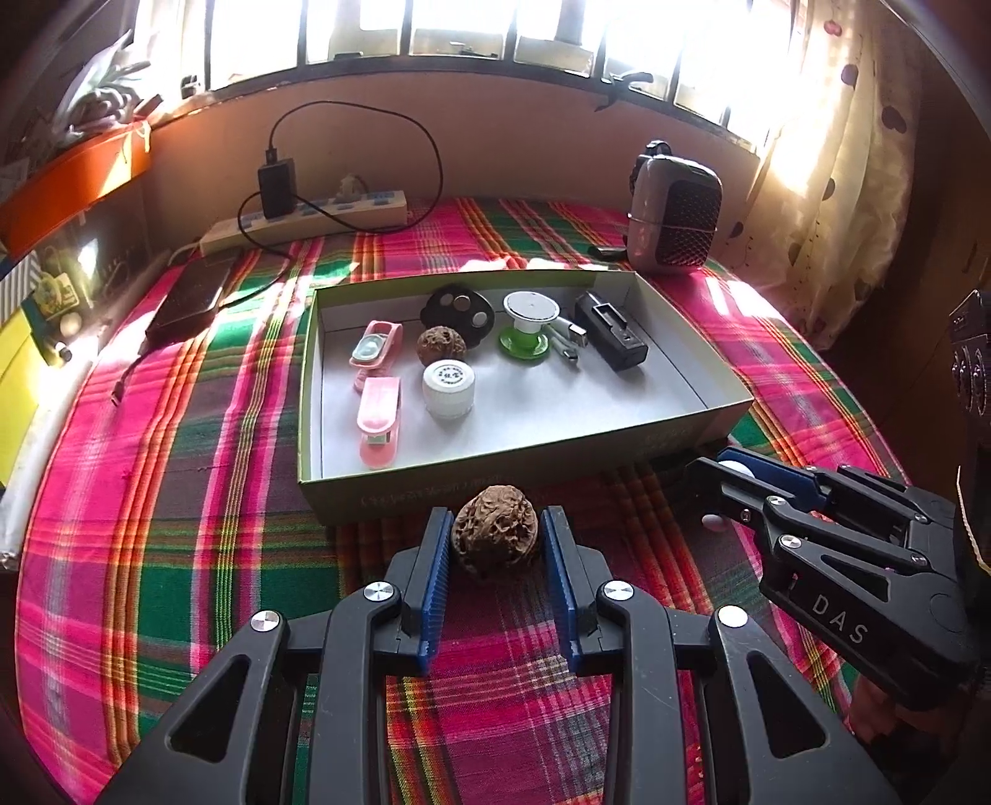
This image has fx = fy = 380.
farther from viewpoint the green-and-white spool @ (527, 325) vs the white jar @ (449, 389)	The green-and-white spool.
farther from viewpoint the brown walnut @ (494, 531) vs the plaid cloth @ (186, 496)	The plaid cloth.
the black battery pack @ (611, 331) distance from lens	24 centimeters.
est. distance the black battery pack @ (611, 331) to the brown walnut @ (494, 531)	18 centimeters.
